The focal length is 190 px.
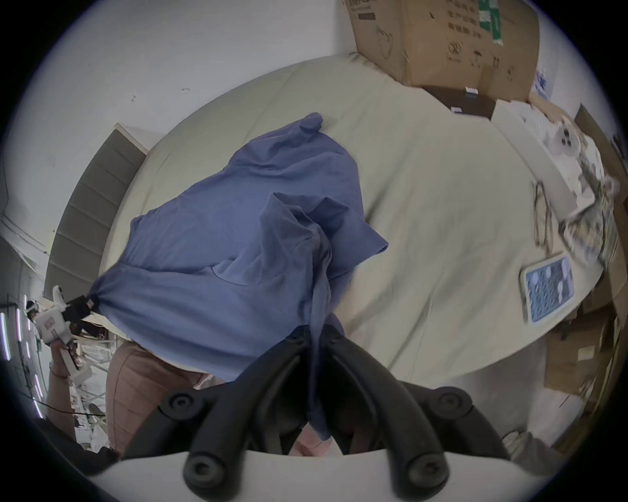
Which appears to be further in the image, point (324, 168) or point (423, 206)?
point (324, 168)

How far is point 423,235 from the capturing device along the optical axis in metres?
0.191

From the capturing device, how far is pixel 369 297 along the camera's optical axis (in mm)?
186

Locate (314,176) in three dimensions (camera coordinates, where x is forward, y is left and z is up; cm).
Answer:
(24.4, -0.1, 10.3)

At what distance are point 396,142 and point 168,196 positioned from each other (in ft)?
1.799

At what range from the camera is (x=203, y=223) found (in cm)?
27.1

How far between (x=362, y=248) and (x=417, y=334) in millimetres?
110

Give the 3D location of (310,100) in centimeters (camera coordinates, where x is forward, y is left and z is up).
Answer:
(36.7, 0.9, 38.1)

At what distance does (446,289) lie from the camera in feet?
0.537

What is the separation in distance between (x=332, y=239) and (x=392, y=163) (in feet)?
0.502

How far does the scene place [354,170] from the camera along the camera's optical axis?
245 mm

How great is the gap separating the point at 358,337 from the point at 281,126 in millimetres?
413

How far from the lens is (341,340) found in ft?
0.278

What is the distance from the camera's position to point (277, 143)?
0.884 feet

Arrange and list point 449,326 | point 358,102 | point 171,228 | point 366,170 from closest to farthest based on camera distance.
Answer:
1. point 449,326
2. point 366,170
3. point 171,228
4. point 358,102

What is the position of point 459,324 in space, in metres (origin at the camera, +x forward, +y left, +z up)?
(0.147, -0.153, -0.077)

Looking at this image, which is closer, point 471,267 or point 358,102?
point 471,267

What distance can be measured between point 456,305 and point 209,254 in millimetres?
332

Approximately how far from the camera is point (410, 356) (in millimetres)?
152

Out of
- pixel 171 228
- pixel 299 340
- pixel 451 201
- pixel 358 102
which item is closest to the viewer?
pixel 299 340

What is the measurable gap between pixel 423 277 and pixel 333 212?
124 mm

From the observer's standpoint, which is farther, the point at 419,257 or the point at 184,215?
the point at 184,215

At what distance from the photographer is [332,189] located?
9.13 inches
